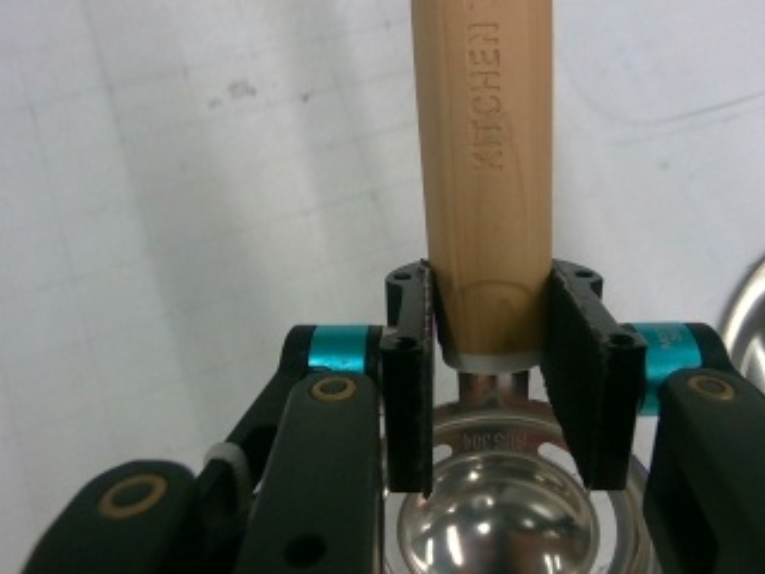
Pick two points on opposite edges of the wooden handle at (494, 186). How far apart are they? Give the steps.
True size ≈ 2.5 cm
Endpoints: (424, 186), (551, 186)
Apparent size = 551 - 424 = 127 px
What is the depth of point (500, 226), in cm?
9.7
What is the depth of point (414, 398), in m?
0.075
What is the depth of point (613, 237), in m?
0.176
